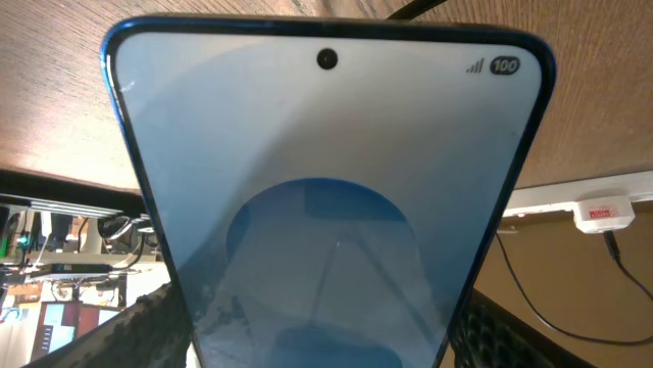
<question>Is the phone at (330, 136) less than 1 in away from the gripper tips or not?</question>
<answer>No.</answer>
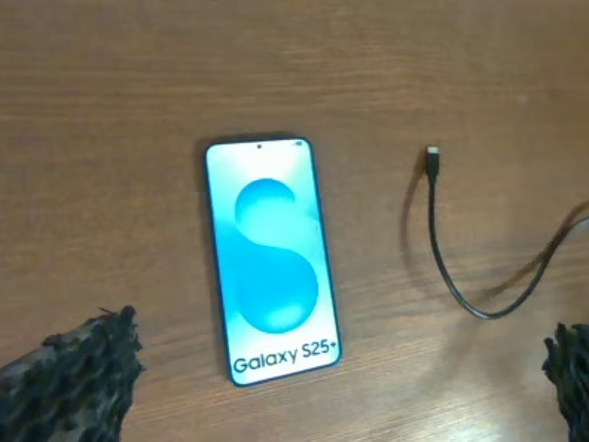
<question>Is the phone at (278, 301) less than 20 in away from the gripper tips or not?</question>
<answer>Yes.</answer>
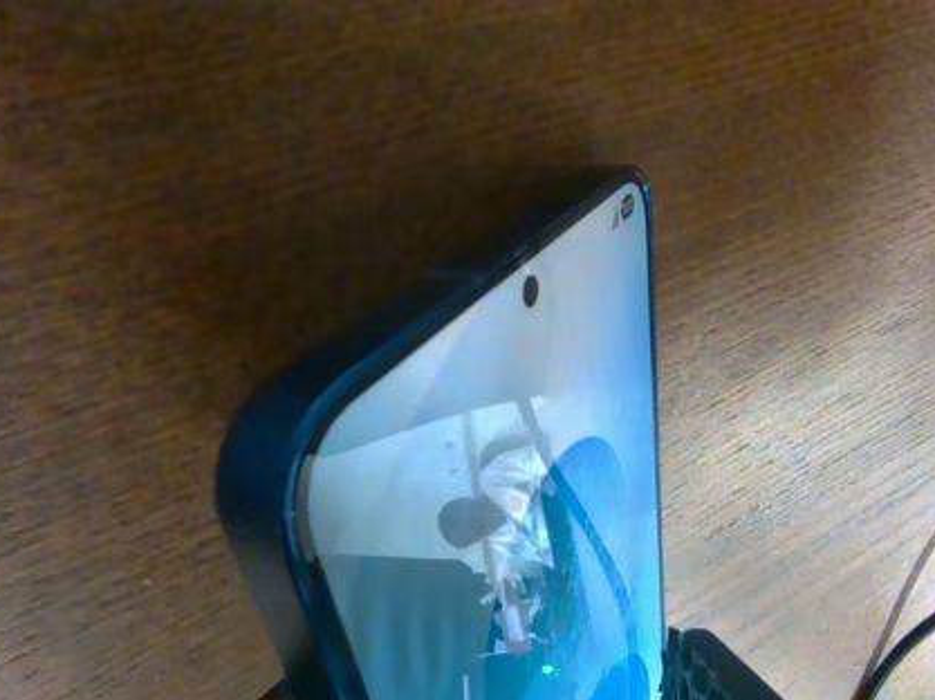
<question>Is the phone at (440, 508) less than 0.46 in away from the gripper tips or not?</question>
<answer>No.</answer>
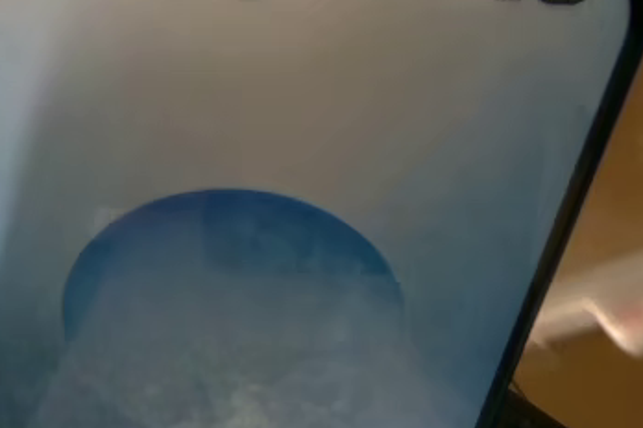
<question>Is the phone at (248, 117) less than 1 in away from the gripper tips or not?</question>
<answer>No.</answer>
